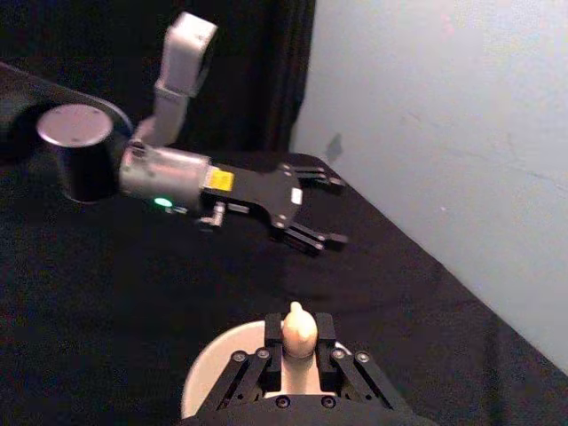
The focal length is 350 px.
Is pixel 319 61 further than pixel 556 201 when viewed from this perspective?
Yes

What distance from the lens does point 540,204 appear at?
1.315 feet

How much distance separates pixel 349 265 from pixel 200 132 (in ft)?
1.998

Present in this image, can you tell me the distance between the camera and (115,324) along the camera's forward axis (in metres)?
0.345

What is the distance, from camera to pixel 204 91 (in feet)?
2.890

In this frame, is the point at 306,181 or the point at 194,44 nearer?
the point at 194,44

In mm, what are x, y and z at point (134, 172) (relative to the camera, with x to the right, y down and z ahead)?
(-136, -37, 320)

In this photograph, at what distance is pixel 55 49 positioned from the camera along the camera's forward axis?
0.718 m

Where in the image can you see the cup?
(209,377)

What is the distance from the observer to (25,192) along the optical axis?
0.524 meters

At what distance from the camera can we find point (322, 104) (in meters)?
0.843

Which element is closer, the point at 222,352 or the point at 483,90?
the point at 222,352

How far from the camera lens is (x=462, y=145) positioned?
49.3 cm

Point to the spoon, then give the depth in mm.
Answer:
[298,328], 144 mm

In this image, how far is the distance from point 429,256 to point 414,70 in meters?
0.302

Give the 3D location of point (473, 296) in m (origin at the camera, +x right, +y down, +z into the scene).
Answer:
(0.259, 0.113, 0.470)

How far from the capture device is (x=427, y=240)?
562 mm

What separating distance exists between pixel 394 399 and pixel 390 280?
15.05 inches

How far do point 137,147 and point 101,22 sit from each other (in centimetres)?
59.5
